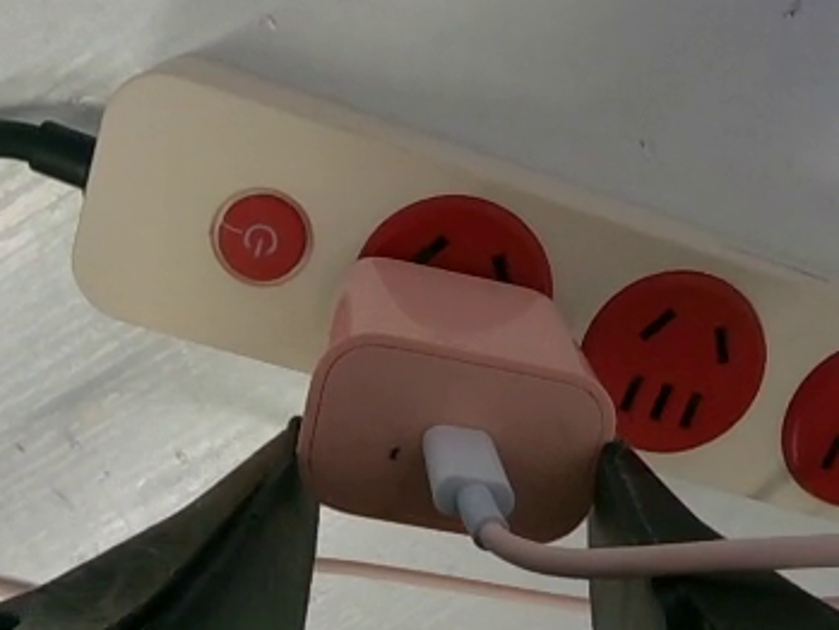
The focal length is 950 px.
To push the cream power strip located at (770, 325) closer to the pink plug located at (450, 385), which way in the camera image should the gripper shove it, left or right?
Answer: Left.
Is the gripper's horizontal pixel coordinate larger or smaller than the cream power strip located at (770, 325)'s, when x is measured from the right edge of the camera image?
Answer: Larger.
